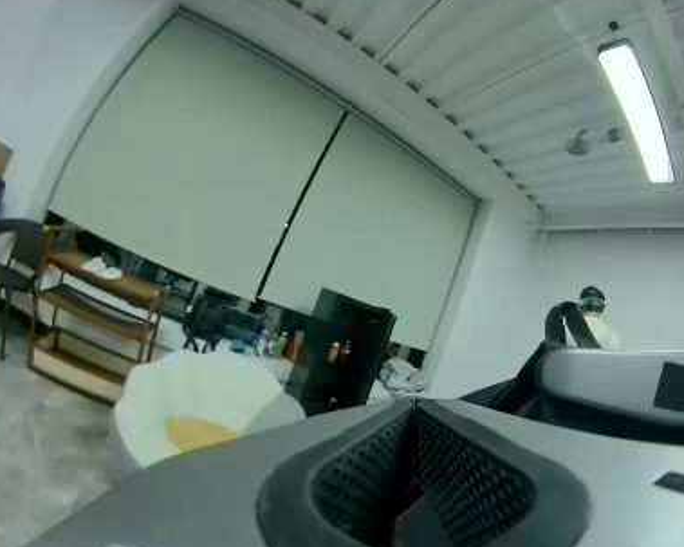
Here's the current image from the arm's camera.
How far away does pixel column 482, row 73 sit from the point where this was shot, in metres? I'd estimate 1.522m.
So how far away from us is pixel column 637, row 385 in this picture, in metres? 0.068m, roughly.
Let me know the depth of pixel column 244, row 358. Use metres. Looks like 1.760m.
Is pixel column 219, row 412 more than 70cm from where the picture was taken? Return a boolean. True
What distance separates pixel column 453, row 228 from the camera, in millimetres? It's 2591mm away.
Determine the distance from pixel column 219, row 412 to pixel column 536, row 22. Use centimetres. Somewhere around 275.8cm.
